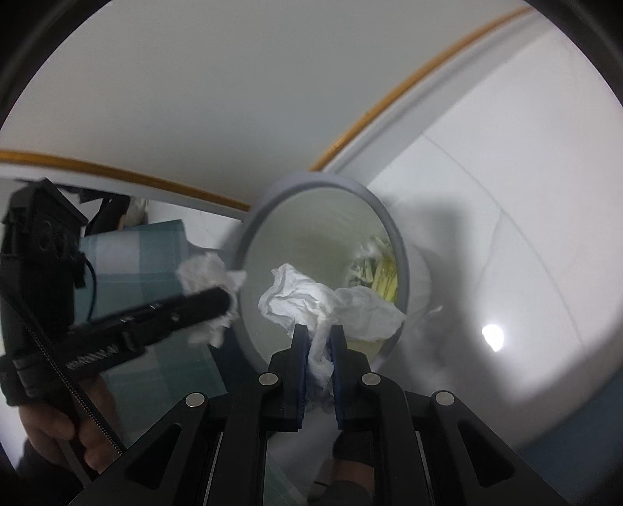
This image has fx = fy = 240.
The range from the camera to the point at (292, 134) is 229 mm.
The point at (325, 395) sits 100 mm from the camera.
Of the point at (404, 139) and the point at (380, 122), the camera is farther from the point at (404, 139).
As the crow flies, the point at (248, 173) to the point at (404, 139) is 229 mm.
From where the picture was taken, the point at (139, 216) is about 1284 mm away.
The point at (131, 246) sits 272 mm from the camera.
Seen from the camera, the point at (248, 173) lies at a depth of 246 mm.
